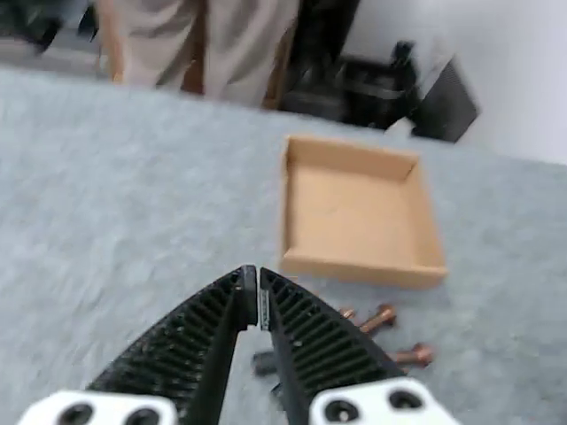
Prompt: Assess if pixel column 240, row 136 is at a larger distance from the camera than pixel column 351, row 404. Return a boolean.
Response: true

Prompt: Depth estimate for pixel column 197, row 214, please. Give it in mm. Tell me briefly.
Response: The camera is 407 millimetres from pixel column 197, row 214.

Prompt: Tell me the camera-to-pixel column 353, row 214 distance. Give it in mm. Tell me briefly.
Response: 430 millimetres from the camera.

